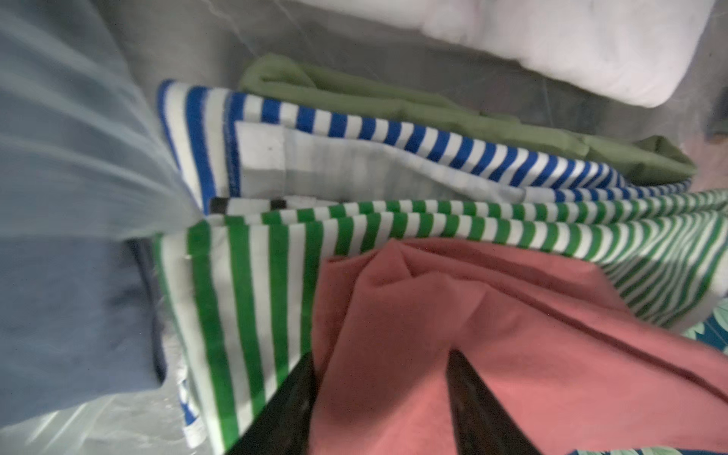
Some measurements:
What left-right shift would put the TCP in line with the green-and-white striped garment seen at [254, 264] (m)? Round it.

left by 0.03

Determine, in the wrist camera frame, whether the TCP must shift up or down to point straight at the green-and-white striped garment seen at [254, 264].

up

